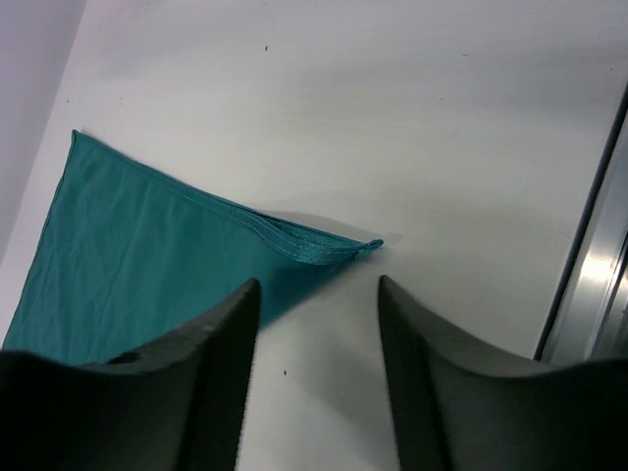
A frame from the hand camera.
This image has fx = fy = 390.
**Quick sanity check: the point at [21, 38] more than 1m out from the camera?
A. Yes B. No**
B

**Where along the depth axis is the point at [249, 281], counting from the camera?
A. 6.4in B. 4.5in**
A

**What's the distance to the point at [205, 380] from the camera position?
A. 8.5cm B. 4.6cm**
A

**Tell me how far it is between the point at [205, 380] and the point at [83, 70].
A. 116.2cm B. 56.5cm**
B

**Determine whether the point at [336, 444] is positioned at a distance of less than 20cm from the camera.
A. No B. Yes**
B

